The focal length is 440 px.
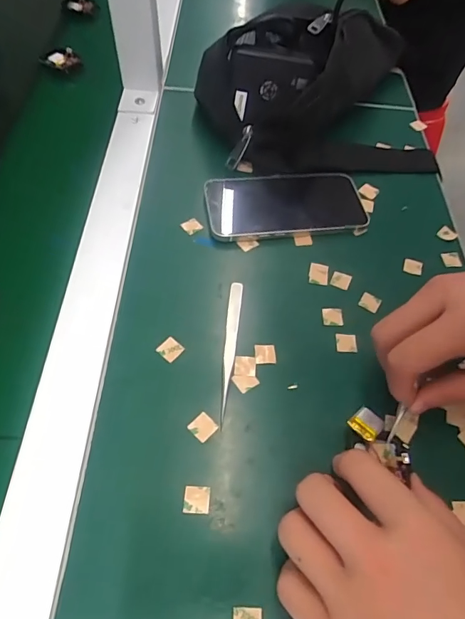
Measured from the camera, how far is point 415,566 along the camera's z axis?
0.613 ft

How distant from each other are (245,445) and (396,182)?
313 mm

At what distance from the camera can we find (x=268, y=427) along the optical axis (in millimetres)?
294

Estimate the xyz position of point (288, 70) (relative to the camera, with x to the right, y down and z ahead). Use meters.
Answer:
(0.052, -0.219, 0.403)

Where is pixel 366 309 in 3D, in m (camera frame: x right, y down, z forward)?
(0.110, 0.000, 0.354)

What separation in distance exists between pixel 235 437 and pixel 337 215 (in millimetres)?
337

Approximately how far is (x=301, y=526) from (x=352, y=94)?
0.44 m

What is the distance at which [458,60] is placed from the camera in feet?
3.28

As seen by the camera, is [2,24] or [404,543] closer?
[404,543]

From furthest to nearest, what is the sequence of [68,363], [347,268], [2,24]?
[2,24]
[68,363]
[347,268]

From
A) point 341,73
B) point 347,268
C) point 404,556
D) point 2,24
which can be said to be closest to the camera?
point 404,556

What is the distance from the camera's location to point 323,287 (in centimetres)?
36.4

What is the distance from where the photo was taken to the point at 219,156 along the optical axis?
44.8cm

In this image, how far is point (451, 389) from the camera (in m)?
0.27

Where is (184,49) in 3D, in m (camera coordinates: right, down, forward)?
(-0.093, -0.520, 0.894)

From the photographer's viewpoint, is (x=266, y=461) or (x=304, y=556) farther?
(x=266, y=461)

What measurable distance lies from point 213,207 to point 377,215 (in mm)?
157

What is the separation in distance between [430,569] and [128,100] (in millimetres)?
496

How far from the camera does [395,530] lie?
19.6 centimetres

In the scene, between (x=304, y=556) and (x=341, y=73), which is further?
(x=341, y=73)

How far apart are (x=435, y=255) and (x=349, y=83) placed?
0.20 m

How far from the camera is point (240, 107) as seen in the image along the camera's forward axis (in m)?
0.42

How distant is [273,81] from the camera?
41.1cm
